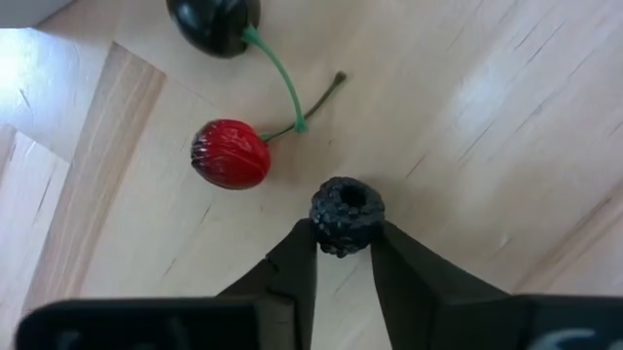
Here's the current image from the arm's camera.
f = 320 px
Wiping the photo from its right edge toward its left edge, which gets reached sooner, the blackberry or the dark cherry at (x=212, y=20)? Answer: The blackberry.
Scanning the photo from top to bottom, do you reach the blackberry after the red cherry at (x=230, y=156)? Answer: Yes.
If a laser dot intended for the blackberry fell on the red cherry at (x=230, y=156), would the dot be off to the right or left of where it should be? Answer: Left.
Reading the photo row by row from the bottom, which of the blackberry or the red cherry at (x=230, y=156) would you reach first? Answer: The blackberry.
